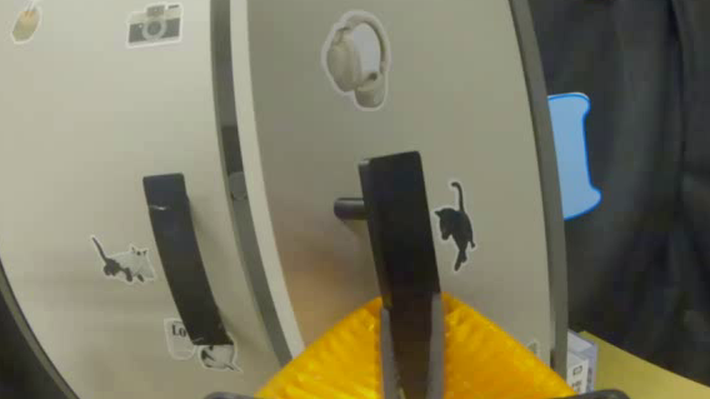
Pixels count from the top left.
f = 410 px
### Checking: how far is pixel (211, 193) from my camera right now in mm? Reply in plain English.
The distance between the lens and pixel (211, 193) is 263 millimetres.

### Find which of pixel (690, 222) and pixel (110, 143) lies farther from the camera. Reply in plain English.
From the camera's viewpoint, the farther of pixel (690, 222) and pixel (110, 143) is pixel (690, 222).

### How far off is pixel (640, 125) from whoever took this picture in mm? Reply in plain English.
In camera coordinates, pixel (640, 125) has a depth of 731 millimetres.

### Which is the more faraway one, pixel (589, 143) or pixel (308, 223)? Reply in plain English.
Seen from the camera, of pixel (589, 143) and pixel (308, 223) the further one is pixel (589, 143).

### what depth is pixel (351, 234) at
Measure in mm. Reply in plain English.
Pixel (351, 234) has a depth from the camera of 164 millimetres.

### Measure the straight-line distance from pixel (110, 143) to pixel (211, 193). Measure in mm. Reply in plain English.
Going straight from pixel (110, 143) to pixel (211, 193) covers 87 millimetres.

